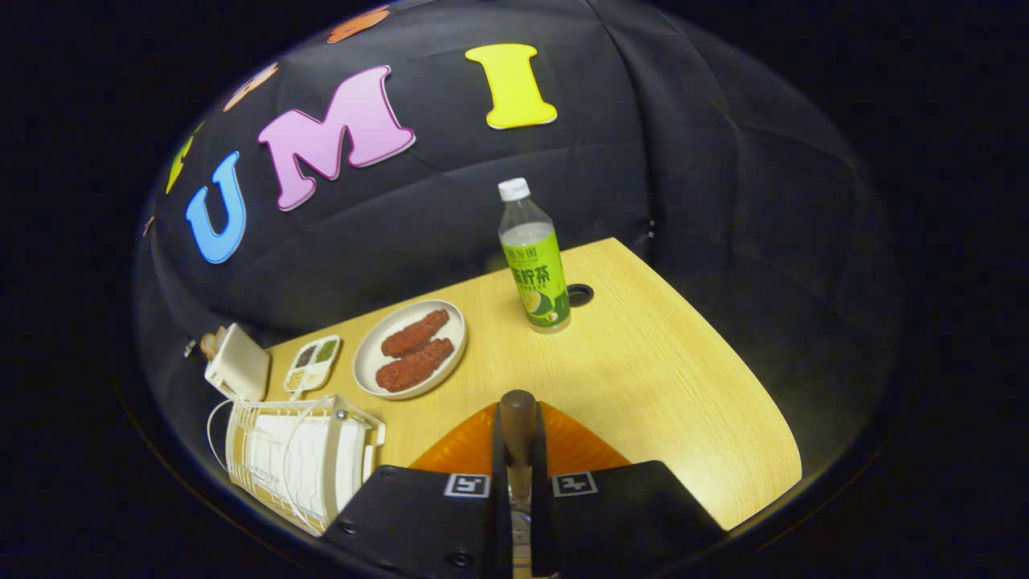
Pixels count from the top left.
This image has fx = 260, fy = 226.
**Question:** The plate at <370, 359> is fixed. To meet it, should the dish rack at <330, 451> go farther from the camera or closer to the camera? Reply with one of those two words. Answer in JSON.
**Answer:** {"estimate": "farther"}

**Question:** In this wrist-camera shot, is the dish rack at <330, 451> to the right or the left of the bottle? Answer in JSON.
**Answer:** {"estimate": "left"}

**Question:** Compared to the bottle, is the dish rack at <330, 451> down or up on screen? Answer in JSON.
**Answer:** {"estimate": "down"}

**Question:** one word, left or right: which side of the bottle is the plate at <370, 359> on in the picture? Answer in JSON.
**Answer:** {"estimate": "left"}

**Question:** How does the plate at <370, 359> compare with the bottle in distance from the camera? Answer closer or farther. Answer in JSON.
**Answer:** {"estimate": "farther"}

